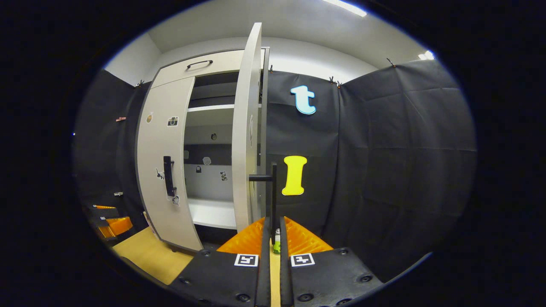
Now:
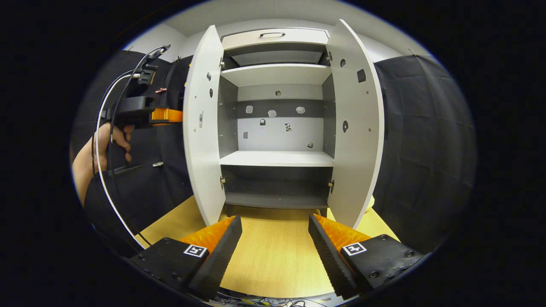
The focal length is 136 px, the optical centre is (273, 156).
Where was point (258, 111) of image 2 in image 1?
[194, 157]
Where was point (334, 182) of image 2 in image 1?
hidden
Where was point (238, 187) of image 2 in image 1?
hidden
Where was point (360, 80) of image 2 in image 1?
hidden
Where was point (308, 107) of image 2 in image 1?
hidden
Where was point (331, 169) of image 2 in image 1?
hidden
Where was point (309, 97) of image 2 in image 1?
hidden
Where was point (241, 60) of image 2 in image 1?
hidden
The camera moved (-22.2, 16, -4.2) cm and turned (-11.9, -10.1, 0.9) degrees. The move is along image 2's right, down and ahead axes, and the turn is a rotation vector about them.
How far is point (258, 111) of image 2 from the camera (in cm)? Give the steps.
Same point in image 1: (194, 157)
Lens distortion: too large to triangulate
Depth by eye ~ 73.7 cm
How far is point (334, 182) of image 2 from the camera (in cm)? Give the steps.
Same point in image 1: hidden, so can't triangulate
Depth by eye ~ 47.4 cm
